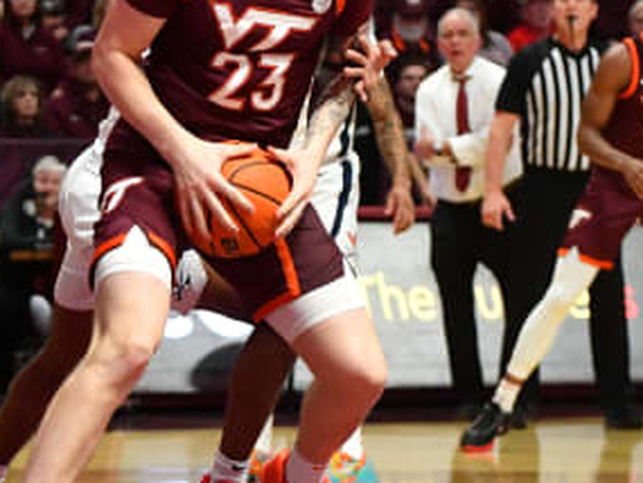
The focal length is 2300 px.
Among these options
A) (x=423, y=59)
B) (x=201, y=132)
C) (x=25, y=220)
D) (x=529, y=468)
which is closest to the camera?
(x=201, y=132)

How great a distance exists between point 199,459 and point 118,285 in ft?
15.7

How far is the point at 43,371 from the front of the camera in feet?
21.7

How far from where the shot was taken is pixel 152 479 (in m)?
9.12

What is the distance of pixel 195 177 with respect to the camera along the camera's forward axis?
5.50 meters

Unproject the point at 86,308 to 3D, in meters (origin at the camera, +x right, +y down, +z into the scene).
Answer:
(-0.65, 0.19, 6.42)

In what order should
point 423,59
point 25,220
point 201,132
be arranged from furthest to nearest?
point 423,59 > point 25,220 > point 201,132

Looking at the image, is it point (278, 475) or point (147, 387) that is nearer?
point (278, 475)

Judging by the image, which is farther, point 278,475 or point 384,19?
point 384,19

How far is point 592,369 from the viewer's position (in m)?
13.9

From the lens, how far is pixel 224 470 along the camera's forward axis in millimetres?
6351

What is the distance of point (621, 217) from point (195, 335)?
2.91 metres

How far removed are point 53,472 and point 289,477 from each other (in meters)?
1.01

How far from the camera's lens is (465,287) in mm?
12593

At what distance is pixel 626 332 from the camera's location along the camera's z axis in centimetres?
1237

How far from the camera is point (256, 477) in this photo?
27.5 feet

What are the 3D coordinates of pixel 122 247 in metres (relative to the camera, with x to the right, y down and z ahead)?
(-0.47, 0.01, 5.46)

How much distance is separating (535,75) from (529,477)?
10.2ft

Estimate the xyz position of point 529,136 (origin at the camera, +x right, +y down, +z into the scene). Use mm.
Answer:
(1111, -561, 12295)

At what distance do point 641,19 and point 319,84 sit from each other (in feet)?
26.7

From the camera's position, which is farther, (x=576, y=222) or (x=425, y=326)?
(x=425, y=326)

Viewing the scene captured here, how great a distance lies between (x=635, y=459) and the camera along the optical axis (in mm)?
10420

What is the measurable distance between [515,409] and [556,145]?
142cm
